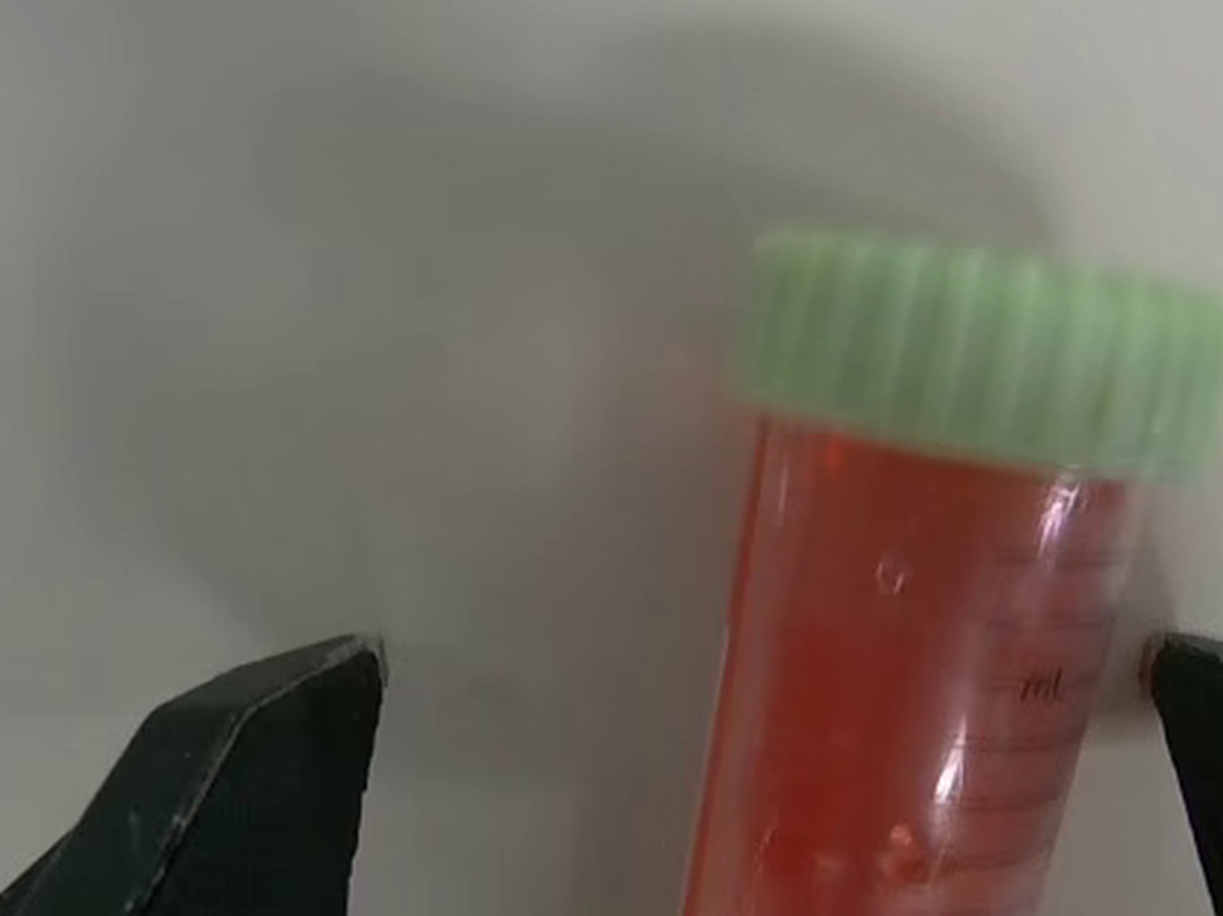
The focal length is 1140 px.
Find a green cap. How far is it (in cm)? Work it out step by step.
Location: (961, 353)
Edges: (971, 454), (1000, 254)
Apparent size = √((1000 − 971)² + (454 − 254)²) = 202 px
True size ≈ 1.4 cm
Depth = focal length × true size / apparent size = 1140 × 1.4 / 202 = 7.9 cm
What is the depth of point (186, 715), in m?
0.07
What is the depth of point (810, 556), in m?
0.09
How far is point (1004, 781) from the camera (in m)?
0.09
